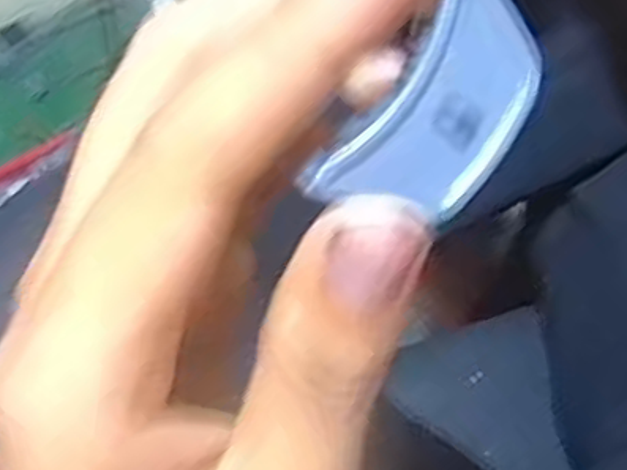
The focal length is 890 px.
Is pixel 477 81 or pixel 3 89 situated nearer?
pixel 477 81

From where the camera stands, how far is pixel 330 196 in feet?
0.403

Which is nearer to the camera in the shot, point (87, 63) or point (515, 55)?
point (515, 55)

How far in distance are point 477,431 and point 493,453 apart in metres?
0.018

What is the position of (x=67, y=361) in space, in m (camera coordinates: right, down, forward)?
(-0.035, 0.018, 0.128)

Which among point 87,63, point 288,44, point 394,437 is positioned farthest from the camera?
point 87,63

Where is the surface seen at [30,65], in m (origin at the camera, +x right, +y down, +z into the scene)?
(-0.453, -0.272, 1.418)

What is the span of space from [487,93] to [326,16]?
1.07 inches

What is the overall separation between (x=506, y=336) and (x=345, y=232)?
20.77 inches

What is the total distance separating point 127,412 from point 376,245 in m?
0.045

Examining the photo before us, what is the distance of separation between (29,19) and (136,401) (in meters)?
1.385

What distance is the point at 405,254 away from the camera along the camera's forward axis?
0.123m

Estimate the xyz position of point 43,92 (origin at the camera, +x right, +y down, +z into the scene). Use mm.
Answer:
(-430, -228, 1412)

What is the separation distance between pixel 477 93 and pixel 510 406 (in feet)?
1.737

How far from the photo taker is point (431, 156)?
126 millimetres

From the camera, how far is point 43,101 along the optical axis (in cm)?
141.2

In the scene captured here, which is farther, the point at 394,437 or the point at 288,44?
the point at 394,437

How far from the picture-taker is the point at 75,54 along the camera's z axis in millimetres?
1394

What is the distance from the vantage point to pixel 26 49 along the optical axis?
1.419 meters

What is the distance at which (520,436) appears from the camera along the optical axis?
618 millimetres

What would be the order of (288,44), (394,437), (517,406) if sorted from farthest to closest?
1. (517,406)
2. (394,437)
3. (288,44)

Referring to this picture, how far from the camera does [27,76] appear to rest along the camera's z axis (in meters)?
1.415

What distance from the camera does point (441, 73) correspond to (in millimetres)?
124
